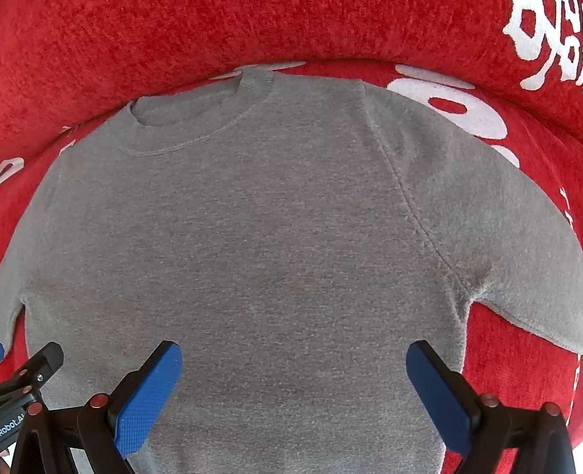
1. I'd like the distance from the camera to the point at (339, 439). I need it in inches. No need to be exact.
Depth: 6 in.
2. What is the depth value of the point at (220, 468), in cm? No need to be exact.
Around 14 cm.
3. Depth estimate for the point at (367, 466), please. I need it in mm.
It's about 137 mm away.
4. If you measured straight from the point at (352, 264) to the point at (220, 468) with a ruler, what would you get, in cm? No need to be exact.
It's about 19 cm.
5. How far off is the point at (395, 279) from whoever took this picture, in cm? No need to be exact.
Looks like 17 cm.
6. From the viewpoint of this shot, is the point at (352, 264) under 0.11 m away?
No.
